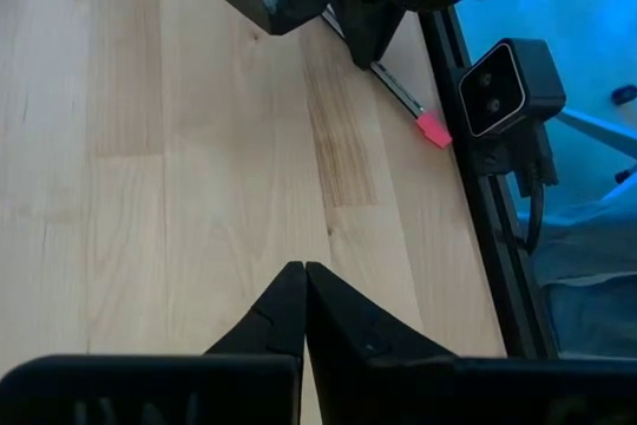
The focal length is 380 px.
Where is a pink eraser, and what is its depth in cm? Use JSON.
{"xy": [434, 130], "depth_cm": 25.5}
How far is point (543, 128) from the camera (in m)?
0.213
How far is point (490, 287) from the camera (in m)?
0.233
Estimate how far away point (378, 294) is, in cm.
22.1
